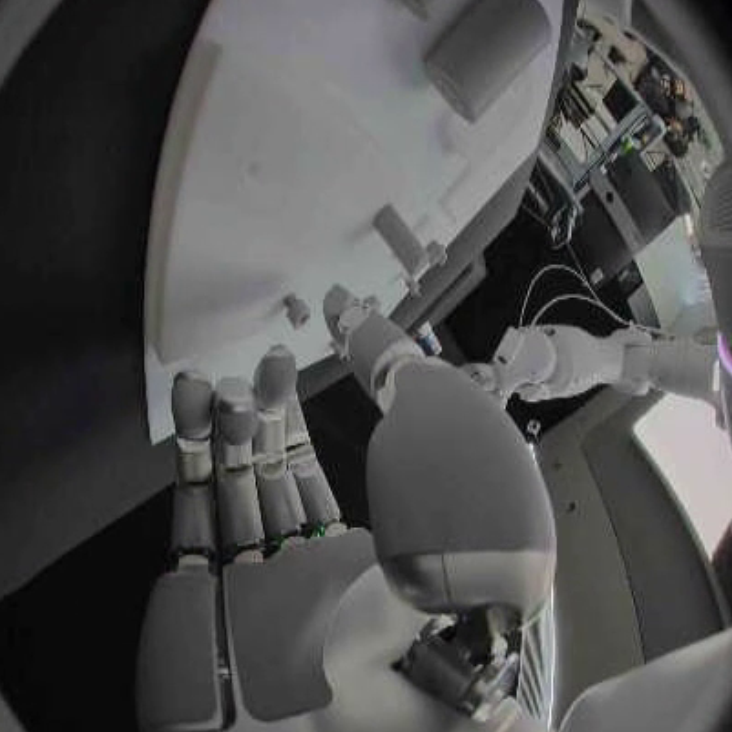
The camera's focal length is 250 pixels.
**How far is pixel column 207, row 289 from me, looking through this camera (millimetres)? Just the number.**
88

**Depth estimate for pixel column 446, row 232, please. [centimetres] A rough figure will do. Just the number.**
29

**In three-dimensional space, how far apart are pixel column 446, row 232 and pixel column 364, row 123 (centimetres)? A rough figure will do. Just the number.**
24

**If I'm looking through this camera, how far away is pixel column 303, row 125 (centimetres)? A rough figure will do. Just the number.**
7

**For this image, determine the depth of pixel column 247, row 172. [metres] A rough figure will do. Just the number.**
0.07

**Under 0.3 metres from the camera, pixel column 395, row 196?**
Yes

